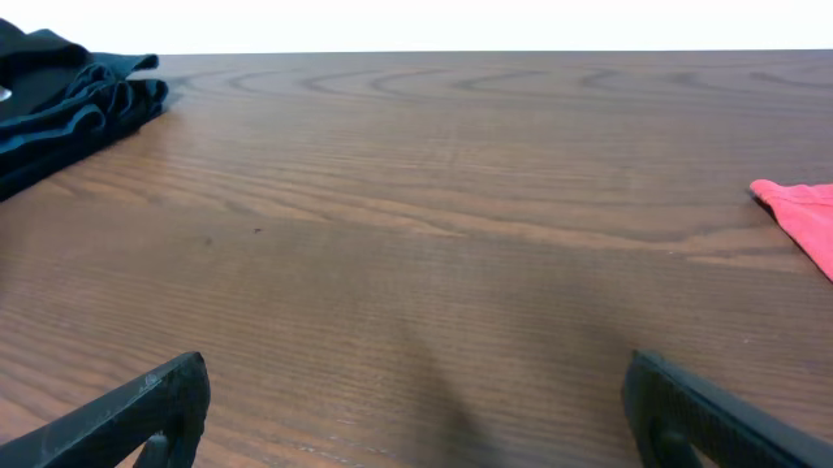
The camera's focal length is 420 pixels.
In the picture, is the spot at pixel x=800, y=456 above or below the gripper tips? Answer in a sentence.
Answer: The spot at pixel x=800, y=456 appears below the gripper tips in the picture.
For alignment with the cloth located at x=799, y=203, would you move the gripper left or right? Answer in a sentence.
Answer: Compared with the jaws, the cloth located at x=799, y=203 is off to the right.
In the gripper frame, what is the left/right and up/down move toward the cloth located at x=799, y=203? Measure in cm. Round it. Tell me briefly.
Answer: It's 26 cm to the right and 3 cm down.
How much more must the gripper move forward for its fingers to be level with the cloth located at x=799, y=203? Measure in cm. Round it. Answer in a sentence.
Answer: To be level with the cloth located at x=799, y=203, the gripper must still advance 20 cm.
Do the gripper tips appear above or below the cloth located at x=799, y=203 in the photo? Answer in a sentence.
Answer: In the photo, the gripper tips are below the cloth located at x=799, y=203.
